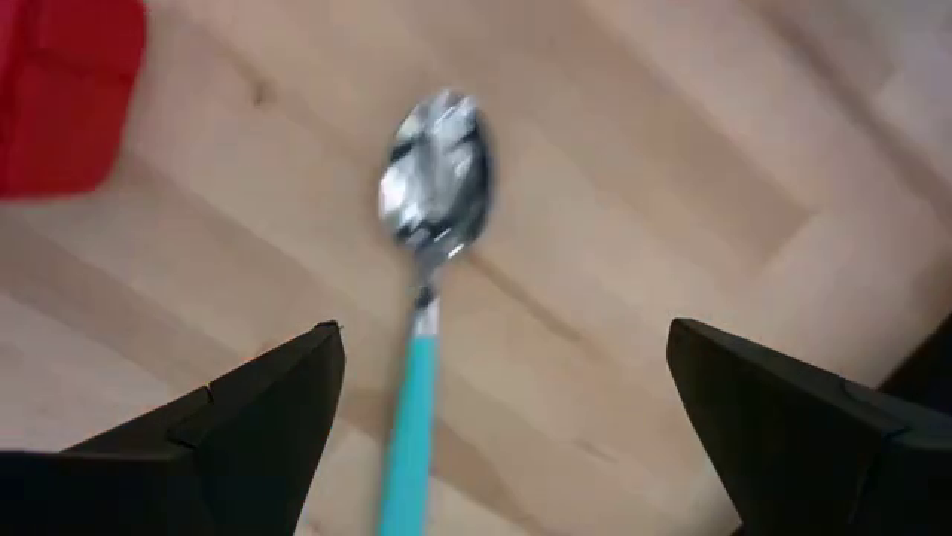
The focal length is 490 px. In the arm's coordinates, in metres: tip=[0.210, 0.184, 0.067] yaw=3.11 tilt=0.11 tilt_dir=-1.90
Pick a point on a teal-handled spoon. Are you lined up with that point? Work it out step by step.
Teal-handled spoon: pixel (427, 261)
Where the gripper would land: (495, 263)
Error right in the picture ≈ -0.025 m
Error up in the picture ≈ 0.002 m
Picture right, in the arm's axes = (cos(yaw), sin(yaw)) = (cos(3.11), sin(3.11)) = (-1.000, 0.032)
Picture up, in the arm's axes = (-sin(yaw), cos(yaw)) = (-0.032, -1.000)
Move = error right × picture right + error up × picture up = -0.025 × (-1.000, 0.032) + 0.002 × (-0.032, -1.000) = (0.025, -0.003) m
Goal = tip + move = (0.210, 0.184) + (0.025, -0.003) = (0.235, 0.181) m
Distance to move = √(0.025² + (-0.003)²) = 0.025 m
Lined up (within 0.02 m)? 0.025 ≥ 0.02, so no
